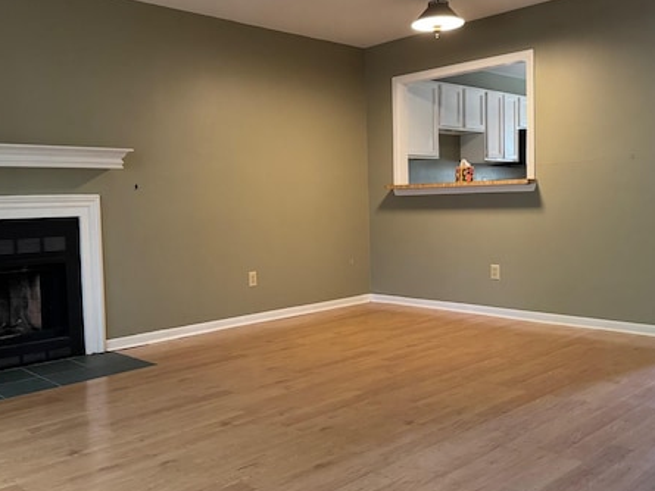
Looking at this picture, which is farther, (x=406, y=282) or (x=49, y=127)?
(x=406, y=282)

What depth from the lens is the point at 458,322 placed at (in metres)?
5.06

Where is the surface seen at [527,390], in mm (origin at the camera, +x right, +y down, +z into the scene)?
(1023, 743, 3302)

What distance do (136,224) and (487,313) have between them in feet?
9.76

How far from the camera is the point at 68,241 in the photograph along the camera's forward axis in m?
4.05

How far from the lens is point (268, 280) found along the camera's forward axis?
5.28 m

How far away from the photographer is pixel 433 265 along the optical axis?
18.7ft

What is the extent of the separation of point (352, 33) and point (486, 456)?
4.02m

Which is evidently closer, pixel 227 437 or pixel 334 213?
pixel 227 437

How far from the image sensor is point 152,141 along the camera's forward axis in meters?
4.49

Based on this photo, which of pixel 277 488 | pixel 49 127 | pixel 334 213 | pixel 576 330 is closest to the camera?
pixel 277 488

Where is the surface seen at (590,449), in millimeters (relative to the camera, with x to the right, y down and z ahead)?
(1029, 798, 2544)

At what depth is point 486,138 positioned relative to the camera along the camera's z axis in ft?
22.0

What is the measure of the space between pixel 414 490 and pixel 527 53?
383 cm

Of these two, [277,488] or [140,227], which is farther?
[140,227]

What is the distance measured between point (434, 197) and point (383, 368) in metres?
2.33

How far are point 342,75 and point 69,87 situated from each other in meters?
2.65

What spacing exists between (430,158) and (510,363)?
9.83 feet

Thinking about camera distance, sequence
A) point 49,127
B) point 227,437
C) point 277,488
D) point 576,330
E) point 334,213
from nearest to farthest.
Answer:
point 277,488 < point 227,437 < point 49,127 < point 576,330 < point 334,213

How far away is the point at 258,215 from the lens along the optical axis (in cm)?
520

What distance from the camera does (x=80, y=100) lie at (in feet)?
13.5

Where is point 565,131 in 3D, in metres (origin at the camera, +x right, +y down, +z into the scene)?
(1.79, -0.86, 4.82)

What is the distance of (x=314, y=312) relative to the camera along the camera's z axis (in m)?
5.63
